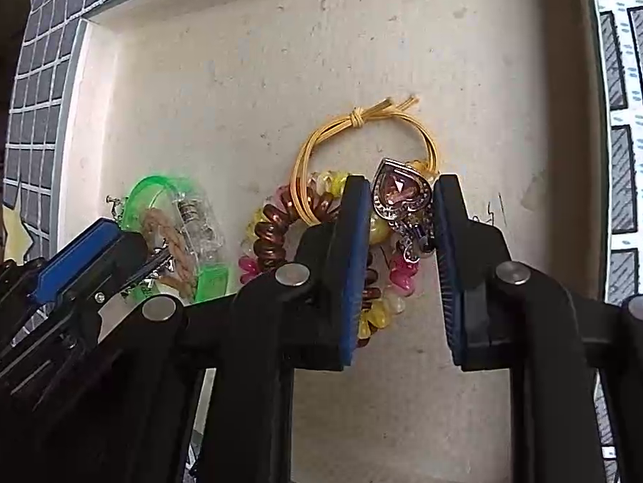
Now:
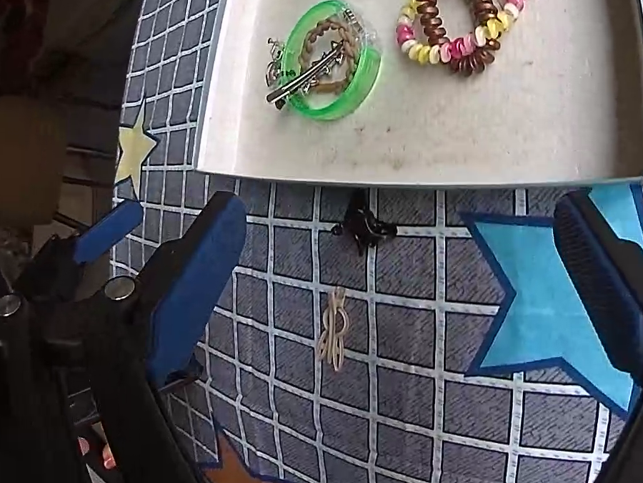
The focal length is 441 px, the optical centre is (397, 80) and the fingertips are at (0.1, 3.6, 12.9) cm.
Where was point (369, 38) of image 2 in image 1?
[212, 251]
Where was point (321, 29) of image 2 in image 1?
[150, 222]
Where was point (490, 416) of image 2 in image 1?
out of view
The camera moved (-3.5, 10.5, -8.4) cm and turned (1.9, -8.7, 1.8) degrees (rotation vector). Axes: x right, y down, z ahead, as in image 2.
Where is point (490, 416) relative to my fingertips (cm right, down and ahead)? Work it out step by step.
In image 1: out of view, so can't triangulate
Depth by eye ≈ 16.9 cm
Right of the camera ≈ 4.6 cm
Down from the camera ≈ 16.8 cm
From the fingertips = (right, down, depth) - fingertips = (4.6, 16.8, 16.9) - (0.1, 3.6, 12.9) = (4.5, 13.2, 4.0) cm
Between the fingers? no
